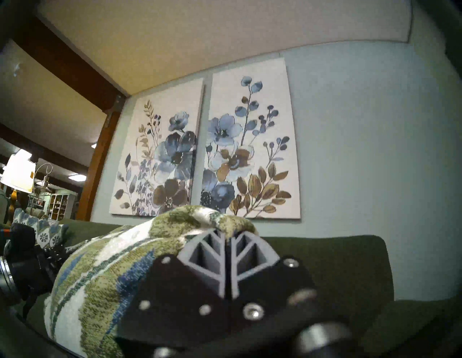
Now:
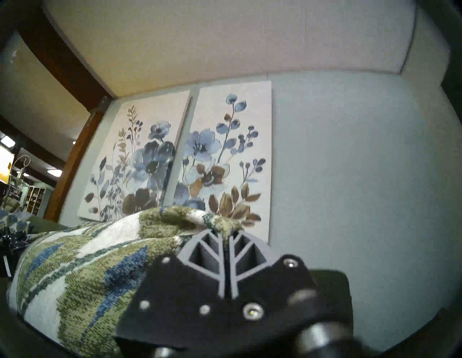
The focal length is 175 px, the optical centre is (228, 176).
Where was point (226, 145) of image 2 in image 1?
[248, 127]
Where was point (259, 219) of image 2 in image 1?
[289, 196]
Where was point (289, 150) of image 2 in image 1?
[311, 125]
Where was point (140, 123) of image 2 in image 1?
[158, 117]
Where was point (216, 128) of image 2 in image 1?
[234, 112]
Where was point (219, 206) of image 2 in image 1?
[247, 187]
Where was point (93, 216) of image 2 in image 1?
[125, 211]
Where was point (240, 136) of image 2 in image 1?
[260, 117]
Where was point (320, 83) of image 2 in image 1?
[333, 56]
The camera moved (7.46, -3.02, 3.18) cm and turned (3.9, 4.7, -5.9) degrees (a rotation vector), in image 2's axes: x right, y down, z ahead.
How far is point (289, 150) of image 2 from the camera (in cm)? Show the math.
In image 1: (311, 125)
Lens distortion: small
Without the rotation = (311, 125) rotated by (-3.9, -4.7, 5.9) degrees = (297, 147)
Disparity in x = 297 - 289 = 8 px, too small to triangulate
Estimated depth ≈ 111.3 cm
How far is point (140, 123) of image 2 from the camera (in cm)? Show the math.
In image 1: (158, 117)
Lens distortion: small
Without the rotation = (158, 117) rotated by (-3.9, -4.7, 5.9) degrees = (149, 120)
Disparity in x = 149 - 140 = 9 px, too small to triangulate
Estimated depth ≈ 151.6 cm
